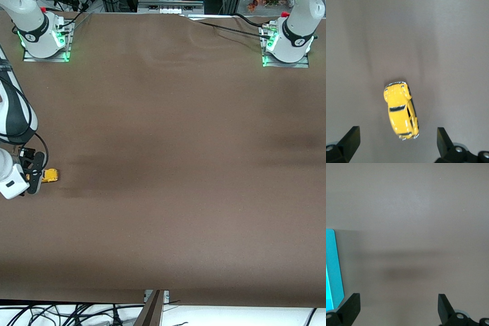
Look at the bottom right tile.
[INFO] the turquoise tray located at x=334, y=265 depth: 0.51 m
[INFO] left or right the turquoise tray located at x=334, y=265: Left
